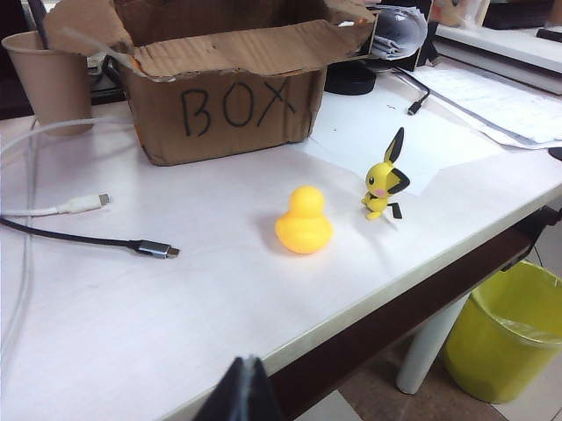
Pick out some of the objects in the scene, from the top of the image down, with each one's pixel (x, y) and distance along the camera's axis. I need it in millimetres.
- black round object: [349, 78], 615 mm
- cardboard box: [208, 79], 361 mm
- brown paper cup: [55, 83], 395 mm
- black USB cable: [415, 106], 572 mm
- white paper sheet: [510, 115], 585 mm
- white paper sheet: [353, 133], 498 mm
- yellow Pichu figurine: [383, 180], 329 mm
- white USB cable: [83, 203], 328 mm
- yellow rubber duck: [305, 228], 296 mm
- black USB cable: [159, 250], 290 mm
- yellow trash bin: [508, 328], 874 mm

